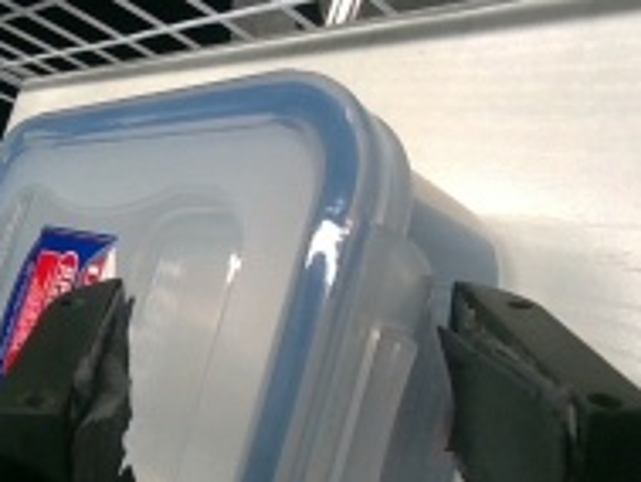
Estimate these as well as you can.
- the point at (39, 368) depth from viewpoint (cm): 7
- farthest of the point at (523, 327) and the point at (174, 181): point at (174, 181)
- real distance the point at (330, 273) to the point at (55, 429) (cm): 4
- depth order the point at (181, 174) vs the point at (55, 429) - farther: point at (181, 174)
